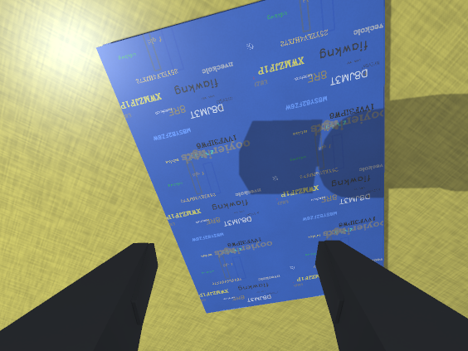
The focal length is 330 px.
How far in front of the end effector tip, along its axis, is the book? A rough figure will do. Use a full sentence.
Depth-wise, along the approach, the book lies in front of the fingers by 3 inches.

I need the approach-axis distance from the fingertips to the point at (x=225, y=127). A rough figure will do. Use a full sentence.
The approach-axis offset between the TCP and the point at (x=225, y=127) is 3 inches.

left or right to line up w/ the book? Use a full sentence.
The book is positioned to the gripper's right.

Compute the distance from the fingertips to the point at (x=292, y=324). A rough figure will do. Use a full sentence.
Right now, the point at (x=292, y=324) is 7 inches from the gripper tips.

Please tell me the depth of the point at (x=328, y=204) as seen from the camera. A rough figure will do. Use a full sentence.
From the lens, the point at (x=328, y=204) is about 8 inches away.

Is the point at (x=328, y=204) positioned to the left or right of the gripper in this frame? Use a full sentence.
For alignment with the point at (x=328, y=204), the direction of travel is right.

